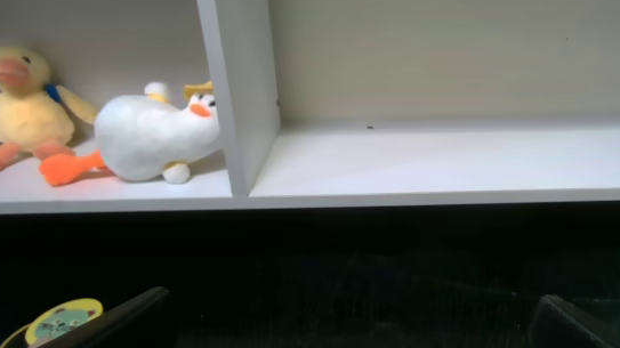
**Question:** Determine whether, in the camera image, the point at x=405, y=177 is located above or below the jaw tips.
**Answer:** The point at x=405, y=177 appears above the jaw tips in the camera image.

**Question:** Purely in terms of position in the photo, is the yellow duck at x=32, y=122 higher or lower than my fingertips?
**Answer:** In the photo, the yellow duck at x=32, y=122 appears higher than the fingertips.

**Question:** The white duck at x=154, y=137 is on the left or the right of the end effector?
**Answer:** The answer is left.

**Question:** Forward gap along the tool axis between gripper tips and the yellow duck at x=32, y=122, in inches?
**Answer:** Looks like 11.2 inches.

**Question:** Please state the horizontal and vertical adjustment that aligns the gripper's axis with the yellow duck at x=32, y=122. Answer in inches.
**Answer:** Shift 13.2 inches left and 2.1 inches down.

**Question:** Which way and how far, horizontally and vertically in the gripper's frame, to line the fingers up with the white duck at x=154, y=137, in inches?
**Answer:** Shift 6.9 inches left and 1.7 inches down.

